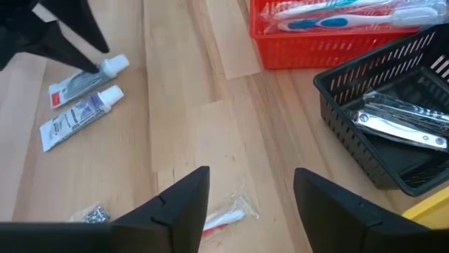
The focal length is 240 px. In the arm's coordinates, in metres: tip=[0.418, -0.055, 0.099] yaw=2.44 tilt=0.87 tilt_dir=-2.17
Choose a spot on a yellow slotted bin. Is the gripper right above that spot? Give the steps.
Yellow slotted bin: at (448, 217)
Where the gripper would land: (261, 219)
Offset right in the image ~ 0.145 m
Offset up in the image ~ -0.002 m
Image right, in the arm's axes = (cos(yaw), sin(yaw)) = (cos(2.44), sin(2.44)) = (-0.764, 0.645)
Image up, in the arm's axes = (-sin(yaw), cos(yaw)) = (-0.645, -0.764)
Move = offset right * image right + offset up * image up = 0.145 * (-0.764, 0.645) + (-0.002) * (-0.645, -0.764) = (-0.109, 0.095) m
Target = tip + move = (0.418, -0.055) + (-0.109, 0.095) = (0.309, 0.040) m
Distance to move = sqrt((-0.109)**2 + 0.095**2) = 0.145 m
Lined up (within 0.02 m)? 0.145 >= 0.02, so no
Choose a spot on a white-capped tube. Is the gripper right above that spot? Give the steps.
White-capped tube: at (91, 108)
Where the gripper would land: (261, 219)
Offset right in the image ~ -0.177 m
Offset up in the image ~ 0.111 m
Image right, in the arm's axes = (cos(yaw), sin(yaw)) = (cos(2.44), sin(2.44)) = (-0.764, 0.645)
Image up, in the arm's axes = (-sin(yaw), cos(yaw)) = (-0.645, -0.764)
Move = offset right * image right + offset up * image up = -0.177 * (-0.764, 0.645) + 0.111 * (-0.645, -0.764) = (0.064, -0.199) m
Target = tip + move = (0.418, -0.055) + (0.064, -0.199) = (0.482, -0.254) m
Distance to move = sqrt(0.064**2 + (-0.199)**2) = 0.209 m
Lined up (within 0.02 m)? 0.209 >= 0.02, so no
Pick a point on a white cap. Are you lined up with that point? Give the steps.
White cap: at (112, 95)
Where the gripper would land: (261, 219)
Offset right in the image ~ -0.156 m
Offset up in the image ~ 0.127 m
Image right, in the arm's axes = (cos(yaw), sin(yaw)) = (cos(2.44), sin(2.44)) = (-0.764, 0.645)
Image up, in the arm's axes = (-sin(yaw), cos(yaw)) = (-0.645, -0.764)
Move = offset right * image right + offset up * image up = -0.156 * (-0.764, 0.645) + 0.127 * (-0.645, -0.764) = (0.037, -0.198) m
Target = tip + move = (0.418, -0.055) + (0.037, -0.198) = (0.455, -0.253) m
Distance to move = sqrt(0.037**2 + (-0.198)**2) = 0.201 m
Lined up (within 0.02 m)? 0.201 >= 0.02, so no
